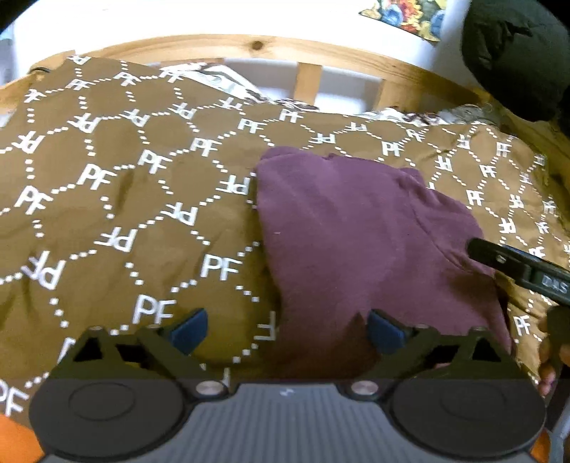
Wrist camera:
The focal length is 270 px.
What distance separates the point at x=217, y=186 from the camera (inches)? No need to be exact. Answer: 11 in
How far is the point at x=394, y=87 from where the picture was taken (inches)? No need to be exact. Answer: 19 in
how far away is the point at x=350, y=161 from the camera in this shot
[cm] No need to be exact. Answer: 27 cm
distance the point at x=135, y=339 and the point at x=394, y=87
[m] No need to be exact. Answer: 0.63 m
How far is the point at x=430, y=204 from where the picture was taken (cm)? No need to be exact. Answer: 24 cm
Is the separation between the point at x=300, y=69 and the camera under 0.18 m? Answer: no
